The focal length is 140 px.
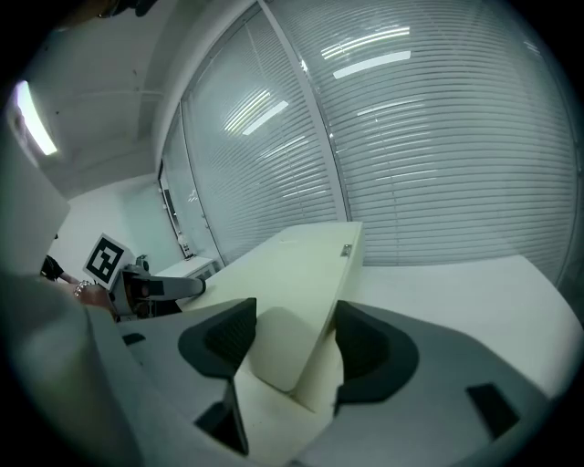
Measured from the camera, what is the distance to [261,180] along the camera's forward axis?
60.7cm

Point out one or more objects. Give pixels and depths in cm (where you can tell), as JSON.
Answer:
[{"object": "folder", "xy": [301, 274], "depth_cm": 12.1}, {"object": "clasp", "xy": [346, 251]}]

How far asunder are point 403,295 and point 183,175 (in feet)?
5.80

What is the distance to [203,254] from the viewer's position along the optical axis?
4.750ft

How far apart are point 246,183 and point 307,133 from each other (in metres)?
0.39

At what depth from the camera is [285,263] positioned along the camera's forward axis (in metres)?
0.14

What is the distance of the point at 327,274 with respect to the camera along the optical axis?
0.12 meters

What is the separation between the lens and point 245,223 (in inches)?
30.54

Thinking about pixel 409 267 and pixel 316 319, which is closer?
pixel 316 319

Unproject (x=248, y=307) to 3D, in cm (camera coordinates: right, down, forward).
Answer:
(-2.9, 4.9, 8.1)

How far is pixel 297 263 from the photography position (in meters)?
0.14

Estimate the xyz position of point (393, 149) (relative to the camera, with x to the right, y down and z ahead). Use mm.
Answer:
(288, -238, 307)

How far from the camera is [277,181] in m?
0.56

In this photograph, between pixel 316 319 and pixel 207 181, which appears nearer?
pixel 316 319

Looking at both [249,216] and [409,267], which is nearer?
[409,267]

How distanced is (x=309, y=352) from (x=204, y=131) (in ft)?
3.88

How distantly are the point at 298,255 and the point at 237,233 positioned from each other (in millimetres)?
808

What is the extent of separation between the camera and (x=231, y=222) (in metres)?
0.86
